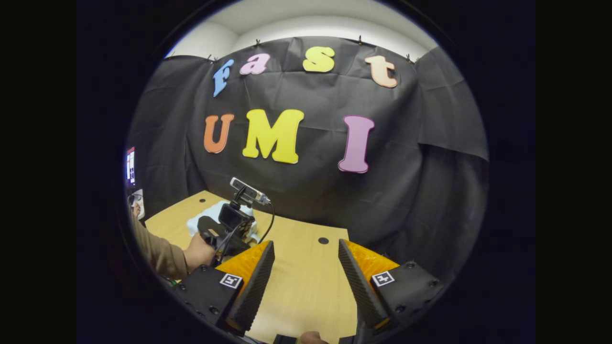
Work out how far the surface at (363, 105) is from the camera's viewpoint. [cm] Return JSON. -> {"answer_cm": 67.7}
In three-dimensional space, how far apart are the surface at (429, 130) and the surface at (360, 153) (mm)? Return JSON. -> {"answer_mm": 506}
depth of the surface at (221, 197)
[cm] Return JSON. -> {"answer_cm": 105.0}
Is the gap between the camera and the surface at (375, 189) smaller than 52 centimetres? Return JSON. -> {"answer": false}
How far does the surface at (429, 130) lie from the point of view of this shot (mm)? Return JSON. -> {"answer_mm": 649}
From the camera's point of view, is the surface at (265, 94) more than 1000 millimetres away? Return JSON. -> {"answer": false}
